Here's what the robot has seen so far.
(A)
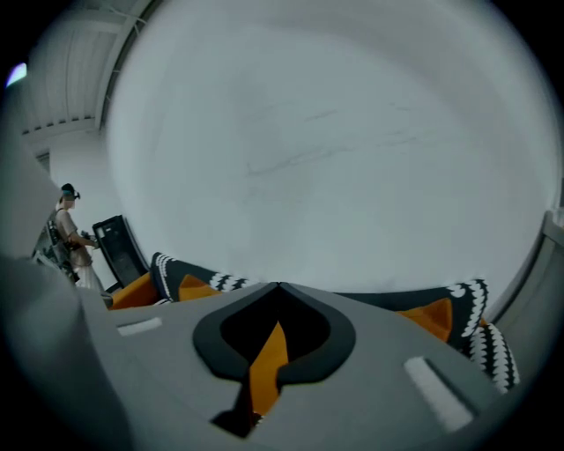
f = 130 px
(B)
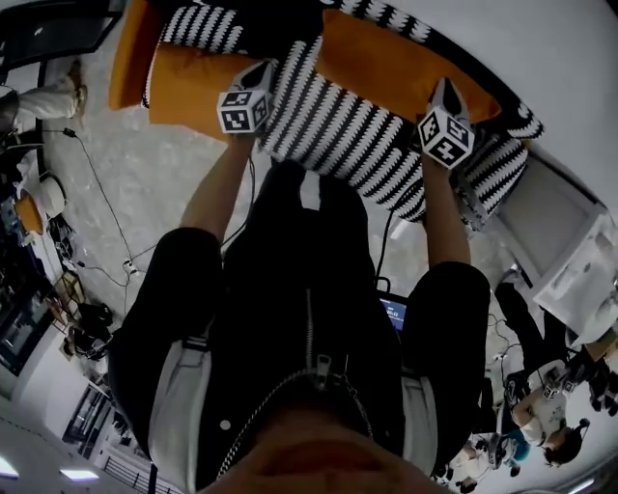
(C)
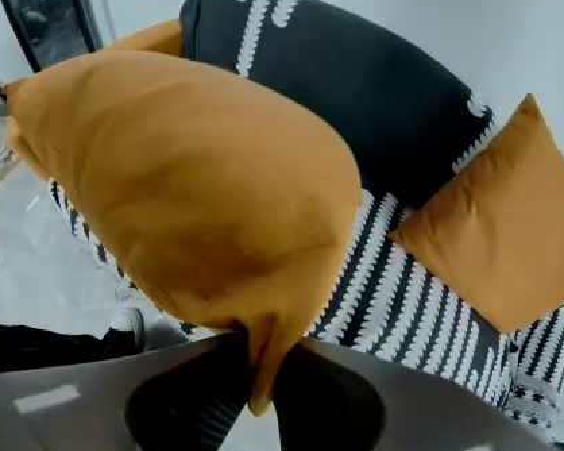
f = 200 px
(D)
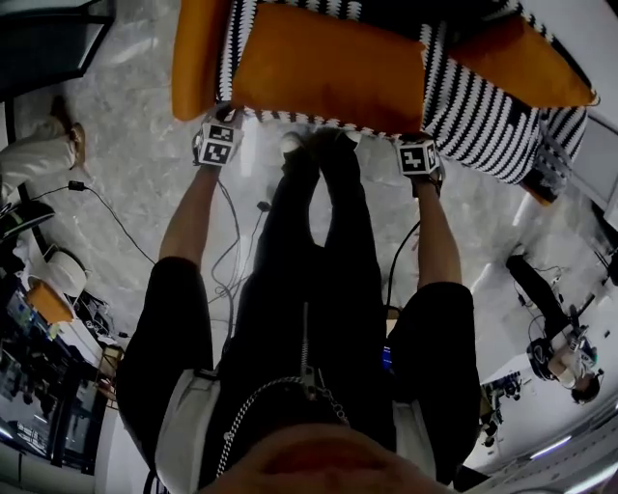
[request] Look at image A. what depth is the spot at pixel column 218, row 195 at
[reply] around 30.5 cm
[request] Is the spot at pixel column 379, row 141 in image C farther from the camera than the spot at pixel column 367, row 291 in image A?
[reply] yes
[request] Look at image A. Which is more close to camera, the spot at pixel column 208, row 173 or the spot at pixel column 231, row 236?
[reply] the spot at pixel column 208, row 173
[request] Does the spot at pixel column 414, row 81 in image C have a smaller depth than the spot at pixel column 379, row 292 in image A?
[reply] no
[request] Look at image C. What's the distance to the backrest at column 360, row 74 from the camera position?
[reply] around 38.0 cm
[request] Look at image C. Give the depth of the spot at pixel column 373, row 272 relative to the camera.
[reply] around 39.8 cm
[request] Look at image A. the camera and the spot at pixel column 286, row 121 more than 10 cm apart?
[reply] yes
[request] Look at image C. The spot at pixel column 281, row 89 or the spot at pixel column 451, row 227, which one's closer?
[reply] the spot at pixel column 451, row 227
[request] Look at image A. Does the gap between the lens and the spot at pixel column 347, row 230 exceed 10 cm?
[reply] yes
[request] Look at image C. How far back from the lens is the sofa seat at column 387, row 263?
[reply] around 41.1 cm
